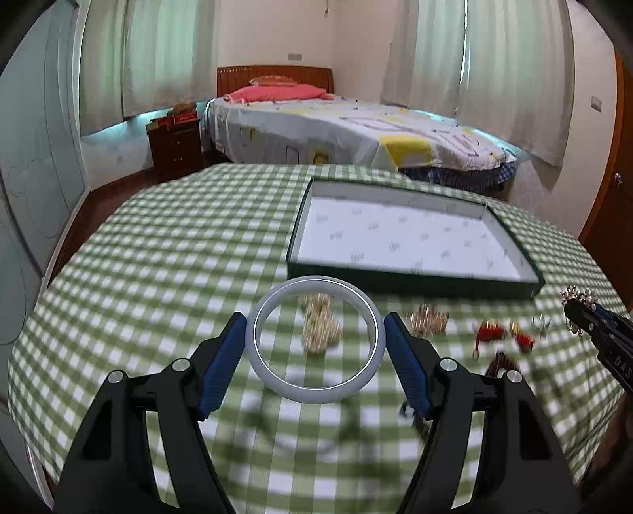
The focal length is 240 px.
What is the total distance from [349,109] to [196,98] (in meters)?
1.51

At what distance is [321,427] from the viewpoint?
138 mm

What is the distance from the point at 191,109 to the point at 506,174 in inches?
94.34

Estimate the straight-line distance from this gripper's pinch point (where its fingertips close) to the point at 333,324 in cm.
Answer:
6.4

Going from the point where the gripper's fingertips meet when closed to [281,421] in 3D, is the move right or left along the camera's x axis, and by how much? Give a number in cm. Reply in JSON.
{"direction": "left", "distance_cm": 2.4}

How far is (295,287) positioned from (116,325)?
20.7 cm

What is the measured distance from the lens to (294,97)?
1755 mm

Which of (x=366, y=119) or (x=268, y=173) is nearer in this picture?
(x=268, y=173)

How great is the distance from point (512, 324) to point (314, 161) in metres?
0.72

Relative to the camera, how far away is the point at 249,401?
0.15m

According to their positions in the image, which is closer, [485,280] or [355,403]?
[355,403]

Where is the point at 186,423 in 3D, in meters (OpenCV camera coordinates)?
(-0.034, 0.044, 0.045)

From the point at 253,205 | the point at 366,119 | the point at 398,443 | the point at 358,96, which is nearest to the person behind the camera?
the point at 398,443

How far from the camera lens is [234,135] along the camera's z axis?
132.7 cm

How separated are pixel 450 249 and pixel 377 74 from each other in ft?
7.78

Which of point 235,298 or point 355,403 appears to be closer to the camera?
point 355,403

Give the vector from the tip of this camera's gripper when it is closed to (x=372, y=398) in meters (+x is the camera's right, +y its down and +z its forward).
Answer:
(0.042, 0.072, 0.025)

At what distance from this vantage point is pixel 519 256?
267 mm

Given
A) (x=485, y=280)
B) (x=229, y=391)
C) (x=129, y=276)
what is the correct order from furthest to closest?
1. (x=129, y=276)
2. (x=485, y=280)
3. (x=229, y=391)

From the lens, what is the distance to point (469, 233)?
34.1 centimetres

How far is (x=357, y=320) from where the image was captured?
0.700ft

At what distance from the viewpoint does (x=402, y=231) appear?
0.33 m

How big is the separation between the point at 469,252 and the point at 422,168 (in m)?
0.45

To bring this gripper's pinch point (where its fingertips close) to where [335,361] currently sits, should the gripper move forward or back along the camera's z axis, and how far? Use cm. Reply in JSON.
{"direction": "forward", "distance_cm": 5.0}

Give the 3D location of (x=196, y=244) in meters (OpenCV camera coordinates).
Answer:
(-0.154, -0.014, 0.288)

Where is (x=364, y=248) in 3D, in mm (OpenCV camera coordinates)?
(59, -9, 293)

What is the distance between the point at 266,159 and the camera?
1045 mm
